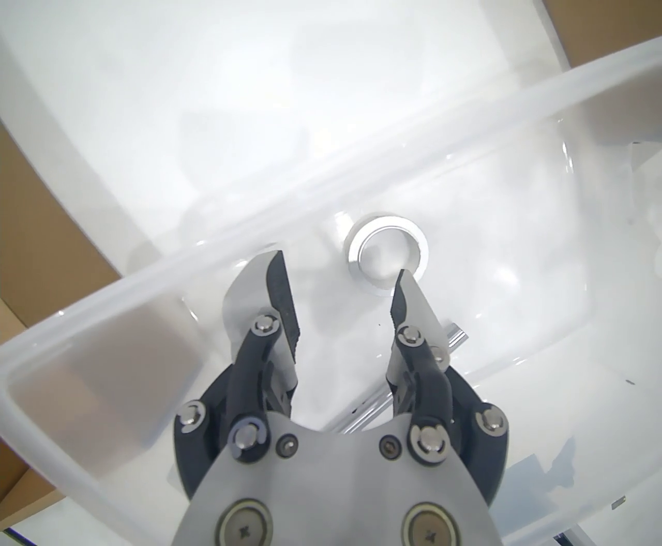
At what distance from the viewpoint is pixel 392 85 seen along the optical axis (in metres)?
0.136

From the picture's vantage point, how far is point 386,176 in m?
0.152

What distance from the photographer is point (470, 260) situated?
171mm

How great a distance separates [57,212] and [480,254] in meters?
0.262

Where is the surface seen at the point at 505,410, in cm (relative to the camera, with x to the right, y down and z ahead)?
(15.8, 12.2, 21.2)

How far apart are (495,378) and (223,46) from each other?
29.9cm

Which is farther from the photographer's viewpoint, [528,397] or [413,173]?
[528,397]

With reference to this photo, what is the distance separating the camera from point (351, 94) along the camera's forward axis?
136 mm

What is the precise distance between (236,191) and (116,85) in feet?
0.290

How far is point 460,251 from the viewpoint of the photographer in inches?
6.64

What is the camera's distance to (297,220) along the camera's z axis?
0.505 feet

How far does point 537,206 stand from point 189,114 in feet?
0.750

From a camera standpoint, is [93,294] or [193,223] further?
[193,223]

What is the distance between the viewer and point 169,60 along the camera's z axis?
0.126 m

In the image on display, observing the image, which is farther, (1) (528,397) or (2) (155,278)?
(1) (528,397)

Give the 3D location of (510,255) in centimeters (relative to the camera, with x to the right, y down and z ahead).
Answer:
(13.0, -1.3, 17.3)

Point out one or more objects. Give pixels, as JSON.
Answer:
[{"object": "clear plastic bin", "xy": [332, 184]}, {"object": "metal ring", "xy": [354, 255]}]

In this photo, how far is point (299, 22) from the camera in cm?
12.6
